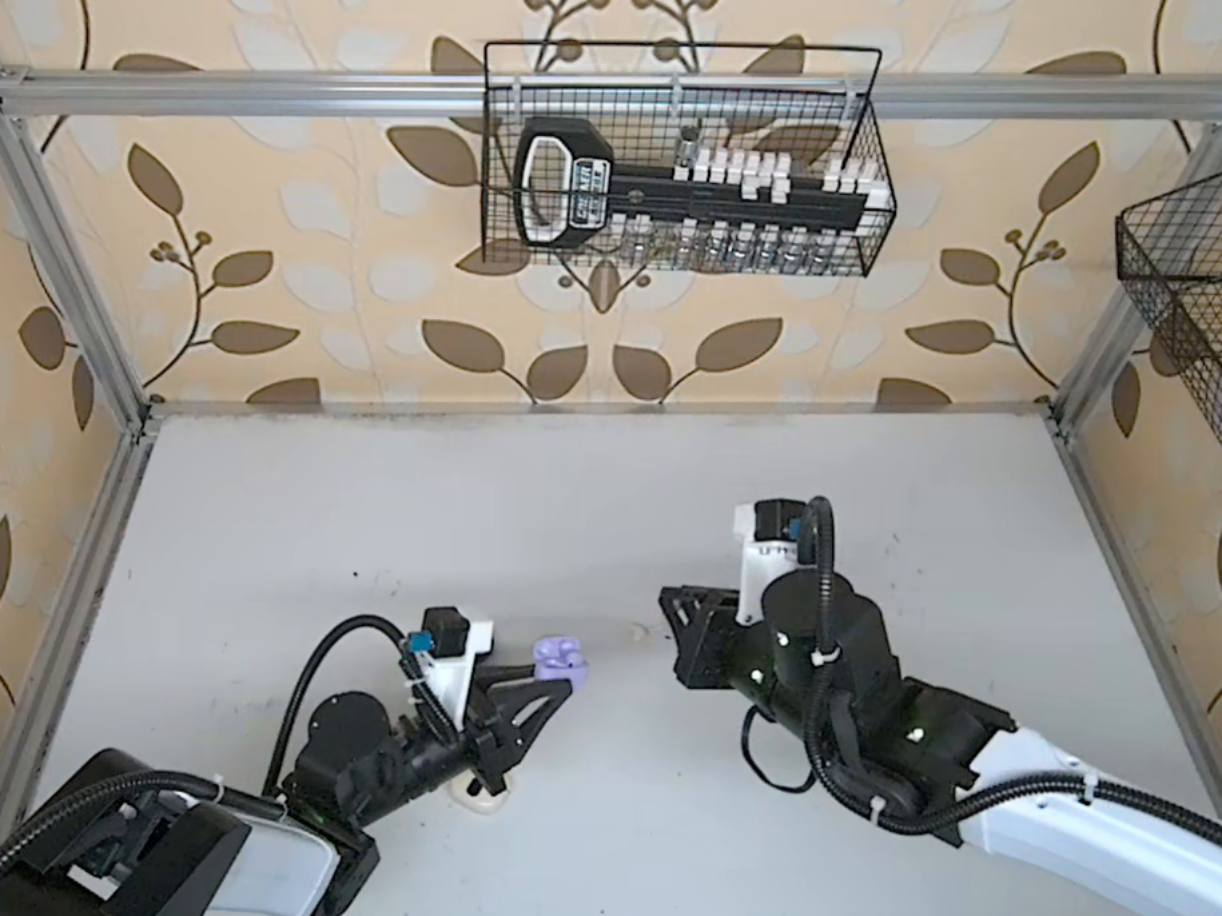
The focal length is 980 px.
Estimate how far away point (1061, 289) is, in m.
1.118
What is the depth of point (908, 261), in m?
1.102
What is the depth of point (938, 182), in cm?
102.0
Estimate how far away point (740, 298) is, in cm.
114.1
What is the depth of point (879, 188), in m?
0.842
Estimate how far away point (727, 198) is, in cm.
83.8
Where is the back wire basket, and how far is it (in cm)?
(675, 160), 82.6 cm
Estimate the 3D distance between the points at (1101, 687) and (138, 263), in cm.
111.7
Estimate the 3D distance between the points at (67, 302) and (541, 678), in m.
0.726
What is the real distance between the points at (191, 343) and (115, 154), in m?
0.249
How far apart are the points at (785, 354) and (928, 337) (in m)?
0.168
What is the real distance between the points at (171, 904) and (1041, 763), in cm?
46.1
